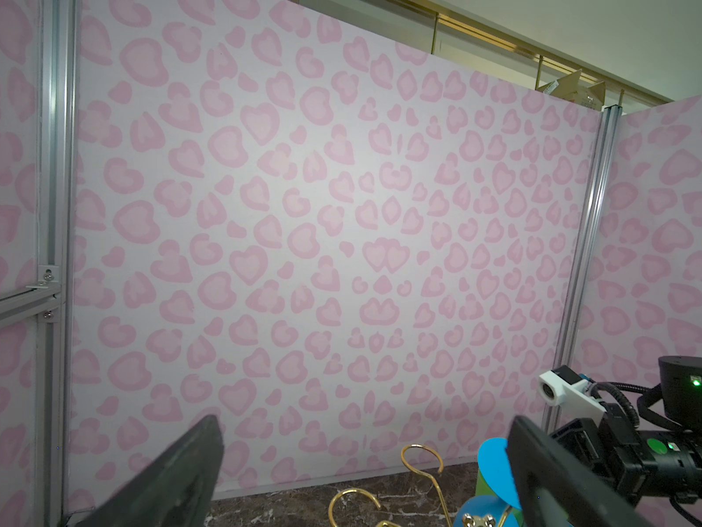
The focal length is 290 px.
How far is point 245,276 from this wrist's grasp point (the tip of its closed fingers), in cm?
56.3

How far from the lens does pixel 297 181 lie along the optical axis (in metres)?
0.62

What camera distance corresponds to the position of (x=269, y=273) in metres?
0.62

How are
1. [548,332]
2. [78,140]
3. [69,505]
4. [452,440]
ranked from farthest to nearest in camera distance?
[548,332]
[452,440]
[69,505]
[78,140]

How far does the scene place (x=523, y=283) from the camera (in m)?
0.81

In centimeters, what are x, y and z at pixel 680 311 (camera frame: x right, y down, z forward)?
(75.3, 10.1, 64.5)

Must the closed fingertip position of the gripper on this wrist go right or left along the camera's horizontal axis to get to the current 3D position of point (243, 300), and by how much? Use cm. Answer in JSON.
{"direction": "left", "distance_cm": 22.4}

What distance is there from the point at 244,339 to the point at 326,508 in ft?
1.21

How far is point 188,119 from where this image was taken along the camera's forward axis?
55.2 centimetres

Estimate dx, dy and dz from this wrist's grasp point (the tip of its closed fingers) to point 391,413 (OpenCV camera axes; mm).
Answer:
(100, 304, 649)

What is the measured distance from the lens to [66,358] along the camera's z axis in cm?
52.9

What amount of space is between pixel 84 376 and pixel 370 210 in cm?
62.3

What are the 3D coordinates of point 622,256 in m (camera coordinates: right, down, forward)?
(0.725, -0.018, 0.759)

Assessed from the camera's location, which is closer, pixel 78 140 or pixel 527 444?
pixel 527 444

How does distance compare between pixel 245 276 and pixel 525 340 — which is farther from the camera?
pixel 525 340

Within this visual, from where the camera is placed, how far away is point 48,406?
518 millimetres

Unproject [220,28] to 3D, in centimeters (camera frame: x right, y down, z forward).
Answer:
(-23.7, -40.3, 54.9)

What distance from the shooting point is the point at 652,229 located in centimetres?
70.2

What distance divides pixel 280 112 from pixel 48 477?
2.434 ft

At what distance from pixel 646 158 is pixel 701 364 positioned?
677 mm

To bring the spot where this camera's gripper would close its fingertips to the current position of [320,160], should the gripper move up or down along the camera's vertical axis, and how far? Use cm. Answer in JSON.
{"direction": "up", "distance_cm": 25.6}

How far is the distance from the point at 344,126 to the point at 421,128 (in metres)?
0.19

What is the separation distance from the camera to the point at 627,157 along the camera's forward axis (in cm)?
76.1

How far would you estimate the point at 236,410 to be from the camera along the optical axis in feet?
2.09

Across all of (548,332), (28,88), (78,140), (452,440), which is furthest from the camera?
(548,332)

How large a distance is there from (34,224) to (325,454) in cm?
68.7

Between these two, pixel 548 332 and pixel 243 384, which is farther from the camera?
pixel 548 332
